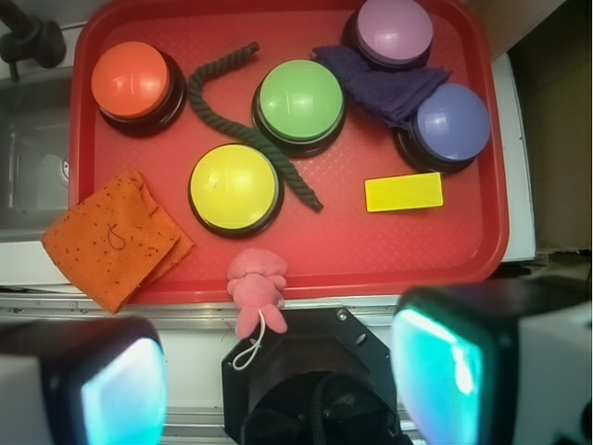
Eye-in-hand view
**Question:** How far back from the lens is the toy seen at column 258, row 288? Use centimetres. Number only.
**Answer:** 24.1

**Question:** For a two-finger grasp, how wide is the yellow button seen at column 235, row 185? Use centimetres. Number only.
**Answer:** 8.0

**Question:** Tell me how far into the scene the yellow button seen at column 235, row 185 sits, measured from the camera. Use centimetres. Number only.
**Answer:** 25.7

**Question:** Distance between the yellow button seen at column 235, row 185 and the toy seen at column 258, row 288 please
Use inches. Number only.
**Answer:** 3.4

